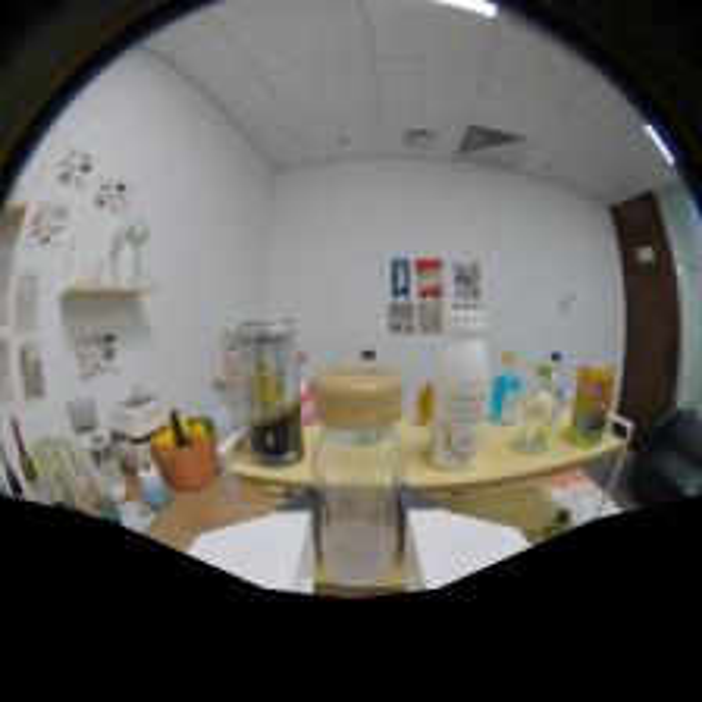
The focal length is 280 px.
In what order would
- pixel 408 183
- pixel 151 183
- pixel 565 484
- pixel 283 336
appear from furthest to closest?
pixel 408 183 → pixel 151 183 → pixel 565 484 → pixel 283 336

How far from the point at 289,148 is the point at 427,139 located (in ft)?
3.456

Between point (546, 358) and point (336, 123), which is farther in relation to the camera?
point (546, 358)

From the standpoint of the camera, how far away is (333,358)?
2089mm

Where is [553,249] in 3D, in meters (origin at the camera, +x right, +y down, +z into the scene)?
(1.747, -0.900, 1.748)

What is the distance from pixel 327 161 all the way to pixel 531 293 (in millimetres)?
2003

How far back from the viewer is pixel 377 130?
4.715ft

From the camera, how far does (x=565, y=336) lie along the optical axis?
1.826 meters

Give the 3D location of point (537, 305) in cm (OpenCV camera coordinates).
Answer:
(152.0, -38.7, 183.5)

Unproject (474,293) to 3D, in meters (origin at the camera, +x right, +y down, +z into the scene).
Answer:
(0.935, -0.454, 1.893)

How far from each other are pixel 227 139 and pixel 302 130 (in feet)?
1.784

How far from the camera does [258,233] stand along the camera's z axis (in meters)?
1.817

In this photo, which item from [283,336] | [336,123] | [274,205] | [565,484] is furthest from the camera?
[274,205]

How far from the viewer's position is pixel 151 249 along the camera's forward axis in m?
0.830

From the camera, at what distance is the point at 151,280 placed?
2.813ft

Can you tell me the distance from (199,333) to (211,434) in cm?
70.5

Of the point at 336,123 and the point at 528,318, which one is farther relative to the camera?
the point at 528,318

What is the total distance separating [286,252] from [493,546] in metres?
2.228

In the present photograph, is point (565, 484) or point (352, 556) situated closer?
point (352, 556)

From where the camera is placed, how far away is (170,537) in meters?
0.413

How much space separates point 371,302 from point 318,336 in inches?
18.96

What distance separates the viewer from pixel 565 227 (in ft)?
5.549

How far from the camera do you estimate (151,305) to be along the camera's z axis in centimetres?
87.9
